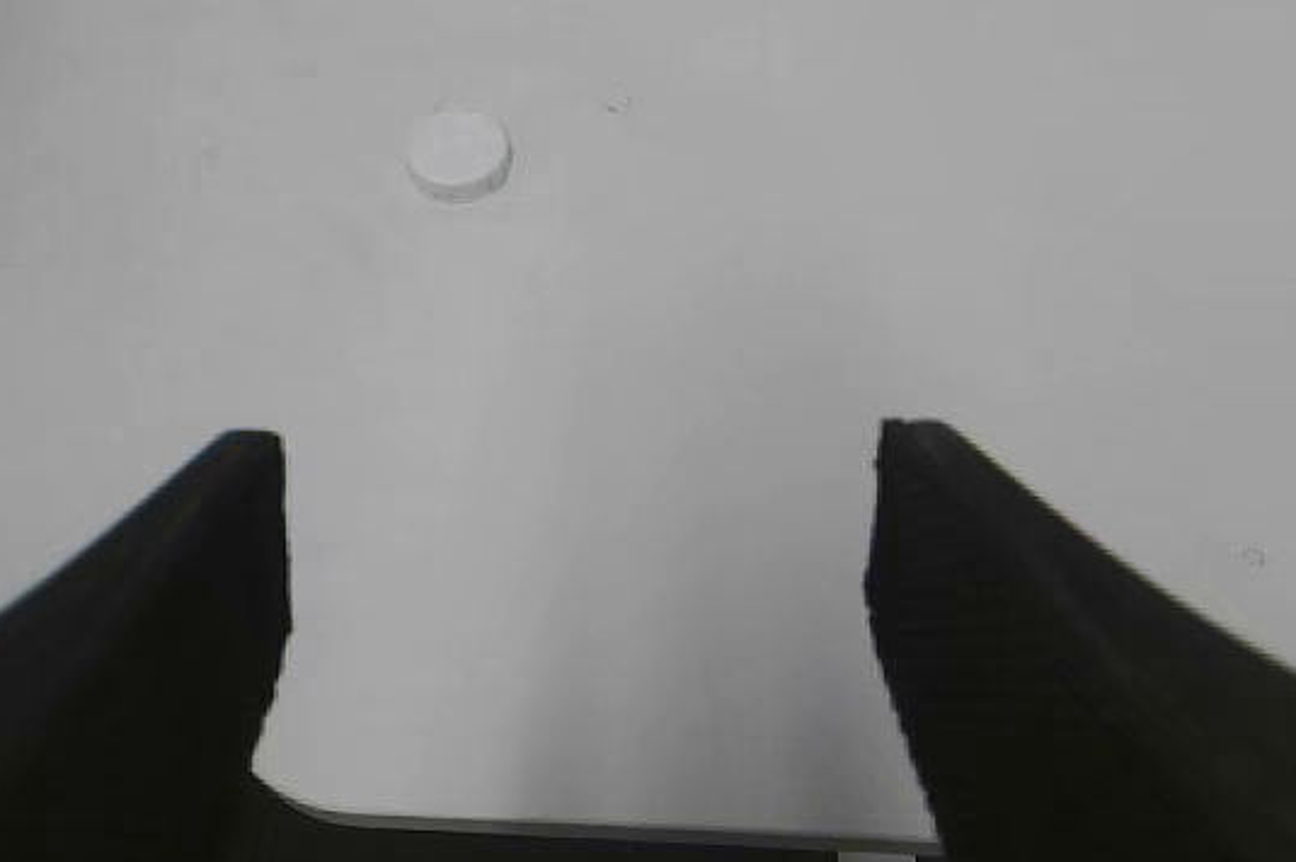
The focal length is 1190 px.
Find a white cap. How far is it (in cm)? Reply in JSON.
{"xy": [456, 151], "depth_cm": 45.6}
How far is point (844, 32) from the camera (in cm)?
49.9
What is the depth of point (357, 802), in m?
0.322
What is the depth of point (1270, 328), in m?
0.408
